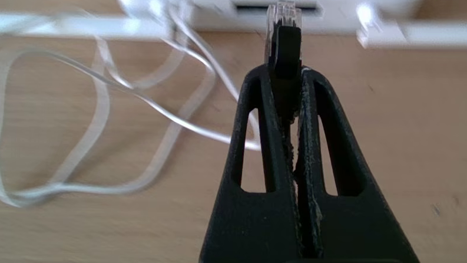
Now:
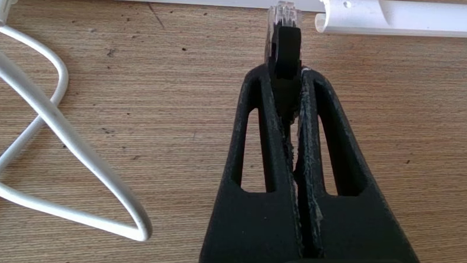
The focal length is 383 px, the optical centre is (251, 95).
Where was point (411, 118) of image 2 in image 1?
[422, 98]
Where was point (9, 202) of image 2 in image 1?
[184, 133]
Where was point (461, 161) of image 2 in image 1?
[455, 126]
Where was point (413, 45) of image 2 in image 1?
[429, 52]
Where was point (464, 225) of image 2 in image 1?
[450, 163]
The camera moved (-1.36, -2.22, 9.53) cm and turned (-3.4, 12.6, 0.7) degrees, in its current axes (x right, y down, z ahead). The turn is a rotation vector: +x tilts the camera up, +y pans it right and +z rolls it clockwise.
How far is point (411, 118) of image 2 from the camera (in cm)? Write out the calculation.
In image 1: (422, 98)
Lens distortion: small
With the camera's turn undone = (422, 98) rotated by (3.4, -12.6, -0.7) degrees = (329, 74)
Disparity in x = 329 − 411 = -82 px
Pixels from centre = 329 − 251 = 78 px
Depth = (focal length × move right − pixels from centre × move ahead) / disparity = (383 × (-1.36) − 78 × 9.53) / (-82) = (-520.88 − 743.34) / (-82) = -1264.22 / (-82) = 15.4 cm
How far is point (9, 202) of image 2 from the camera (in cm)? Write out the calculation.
In image 1: (184, 133)
Lens distortion: small
With the camera's turn undone = (184, 133) rotated by (3.4, -12.6, -0.7) degrees = (93, 113)
Disparity in y = 113 − 202 = -89 px
Pixels from centre = 113 − 95 = 18 px
Depth = (focal length × move down − pixels from centre × move ahead) / disparity = (383 × (-2.22) − 18 × 9.53) / (-89) = (-850.26 − 171.54) / (-89) = -1021.8 / (-89) = 11.5 cm
